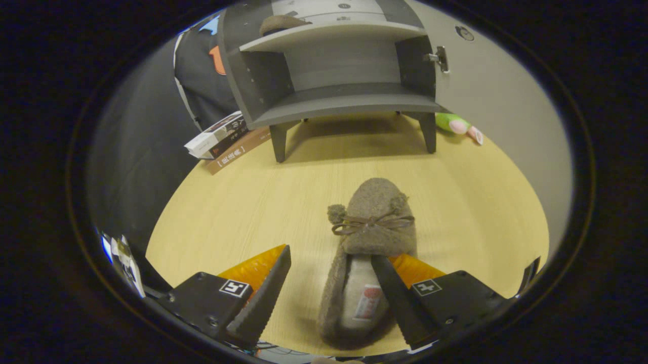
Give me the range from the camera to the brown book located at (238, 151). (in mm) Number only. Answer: 406
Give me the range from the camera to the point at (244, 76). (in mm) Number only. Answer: 191
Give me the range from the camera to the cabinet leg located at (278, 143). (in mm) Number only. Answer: 307
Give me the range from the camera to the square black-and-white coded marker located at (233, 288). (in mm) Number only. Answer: 58
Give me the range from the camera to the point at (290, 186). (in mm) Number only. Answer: 272
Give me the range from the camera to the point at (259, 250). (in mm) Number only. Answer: 187
